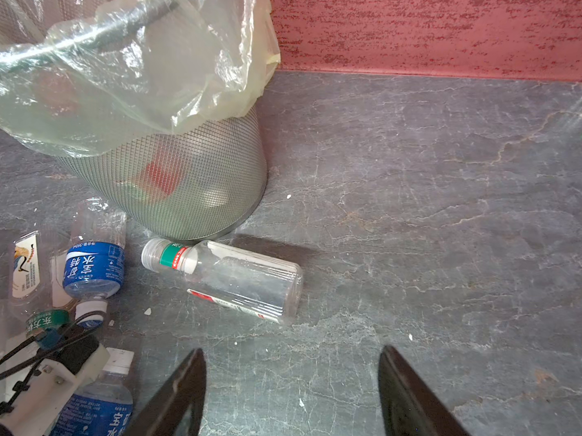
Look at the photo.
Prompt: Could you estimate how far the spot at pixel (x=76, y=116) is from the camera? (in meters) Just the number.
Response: 0.175

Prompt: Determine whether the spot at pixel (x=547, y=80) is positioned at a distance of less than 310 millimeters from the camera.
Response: No

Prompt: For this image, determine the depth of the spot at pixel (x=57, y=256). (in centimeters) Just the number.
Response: 41.2

